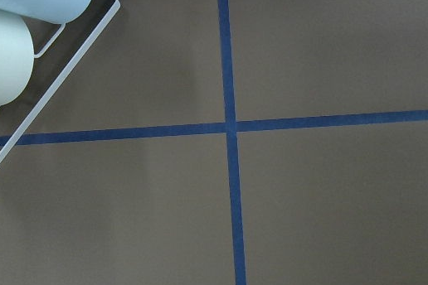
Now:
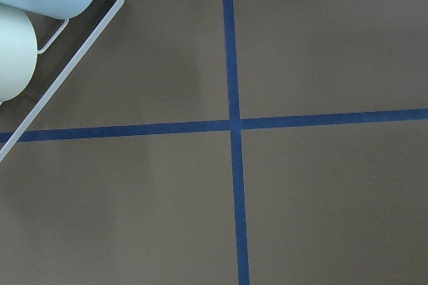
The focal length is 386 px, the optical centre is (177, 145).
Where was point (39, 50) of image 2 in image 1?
[36, 54]
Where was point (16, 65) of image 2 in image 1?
[12, 70]
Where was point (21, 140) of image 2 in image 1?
[18, 143]
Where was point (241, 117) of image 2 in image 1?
[237, 119]
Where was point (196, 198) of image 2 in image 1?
[193, 200]
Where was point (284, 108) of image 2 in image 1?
[280, 111]
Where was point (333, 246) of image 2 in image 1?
[329, 247]
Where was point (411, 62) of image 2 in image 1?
[405, 64]
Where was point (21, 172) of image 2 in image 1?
[18, 175]
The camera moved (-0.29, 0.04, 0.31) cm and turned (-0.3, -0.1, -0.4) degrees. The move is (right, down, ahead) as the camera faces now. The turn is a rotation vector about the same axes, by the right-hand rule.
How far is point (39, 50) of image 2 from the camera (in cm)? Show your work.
In image 1: (36, 54)
Lens distortion: small
Corrected for the turn = (36, 54) rotated by (0.3, 0.1, 0.4) degrees = (37, 51)
Parallax in x = 37 - 39 = -2 px, too small to triangulate
Depth by eye ≈ 37.0 cm
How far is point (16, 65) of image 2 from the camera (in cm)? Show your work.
In image 1: (12, 70)
Lens distortion: small
Corrected for the turn = (12, 70) rotated by (0.3, 0.1, 0.4) degrees = (13, 67)
Parallax in x = 13 - 16 = -3 px, too small to triangulate
Depth by eye ≈ 26.8 cm
